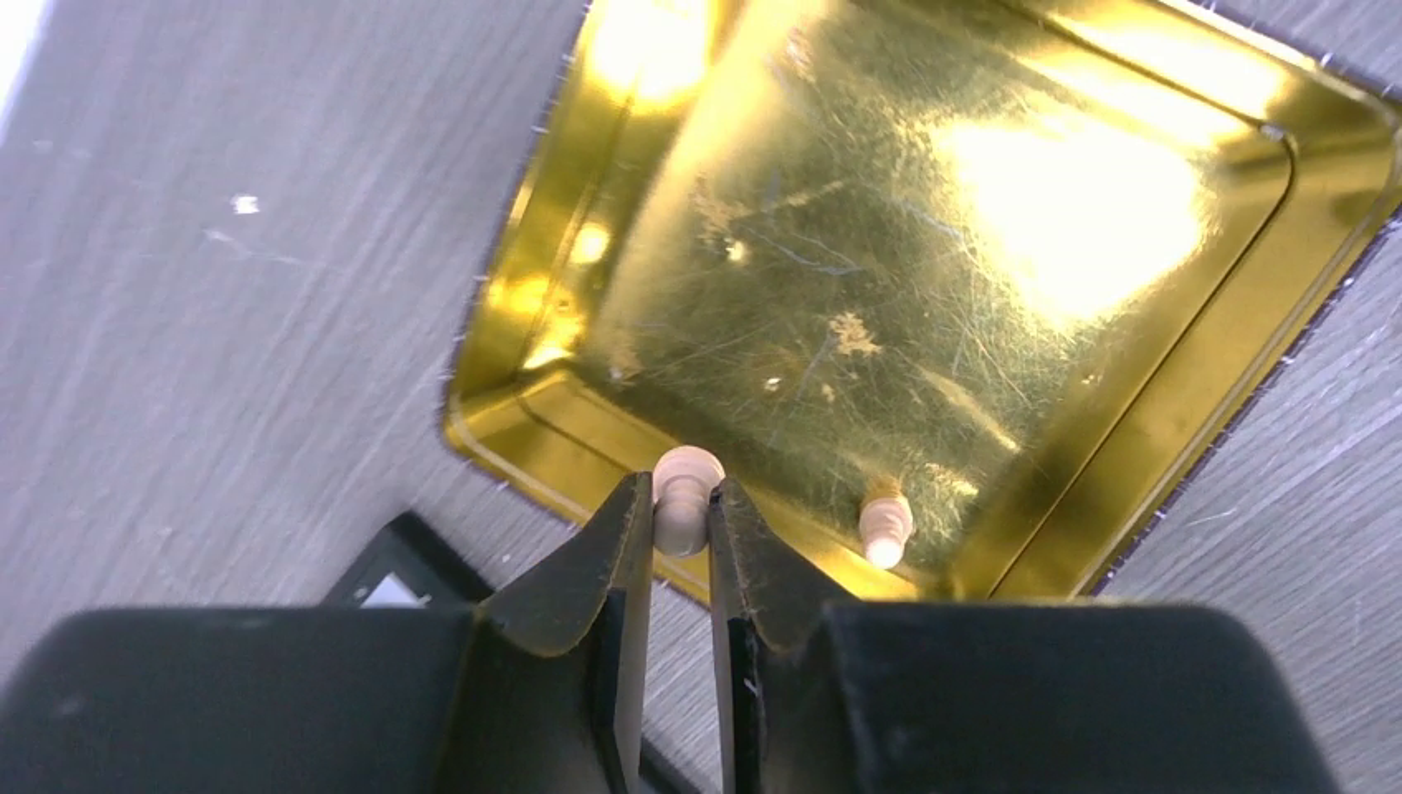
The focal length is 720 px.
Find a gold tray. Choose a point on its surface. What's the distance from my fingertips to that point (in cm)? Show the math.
Where the fingertips would meet: at (677, 492), depth ≈ 14.9 cm
Gold tray: at (926, 248), depth ≈ 20.3 cm
Forward = object depth - fingertip depth = 20.3 - 14.9 = 5.4 cm
Right of the fingertips ≈ 7.0 cm
Down from the fingertips ≈ -6.3 cm
Straight-line distance = sqrt(forward^2 + right^2 + down^2) = sqrt(5.4^2 + 7.0^2 + (-6.3)^2) = 10.9 cm
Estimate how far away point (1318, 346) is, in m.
0.188
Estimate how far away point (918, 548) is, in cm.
22.3
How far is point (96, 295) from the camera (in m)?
0.289
